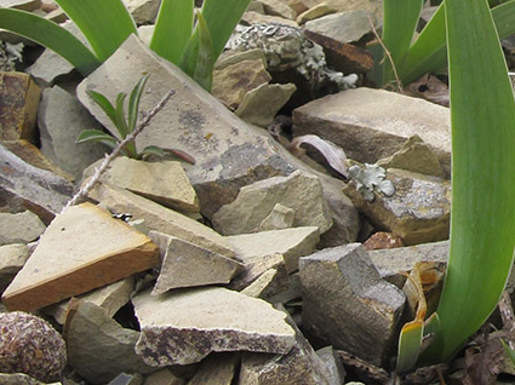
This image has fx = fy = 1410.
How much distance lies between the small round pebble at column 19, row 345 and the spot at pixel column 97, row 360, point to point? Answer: approx. 2.0 cm
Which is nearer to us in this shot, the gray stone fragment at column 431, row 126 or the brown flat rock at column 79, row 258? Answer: the brown flat rock
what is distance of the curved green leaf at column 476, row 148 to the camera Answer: approx. 32.3 cm
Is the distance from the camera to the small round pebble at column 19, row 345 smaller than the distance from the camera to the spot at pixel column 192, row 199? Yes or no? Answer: yes
